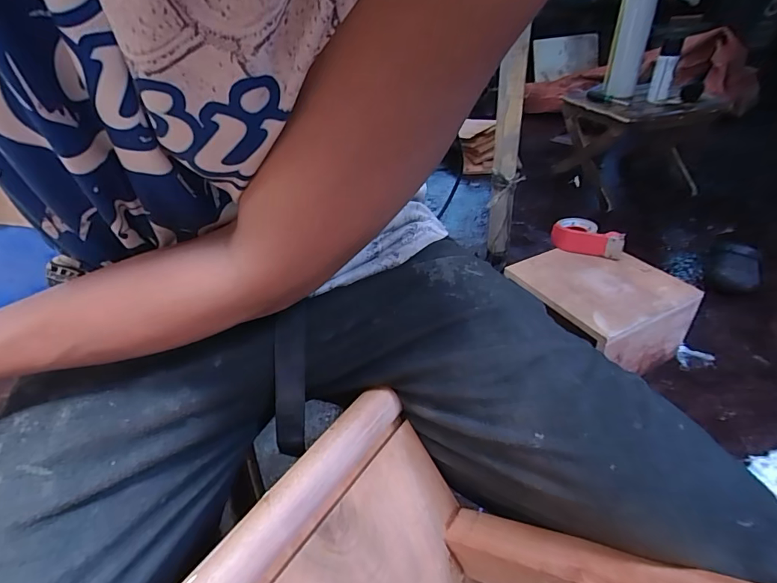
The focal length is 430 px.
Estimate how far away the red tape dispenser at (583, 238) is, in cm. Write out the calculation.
Opposite edges: (551, 232), (624, 243)
Actual span ≈ 19.3 cm
Span in the image = √((624 − 551)² + (243 − 232)²) = 74 px
Distance = focal length × actual span ÷ span in the image = 430 × 19.3 ÷ 74 = 112.1 cm
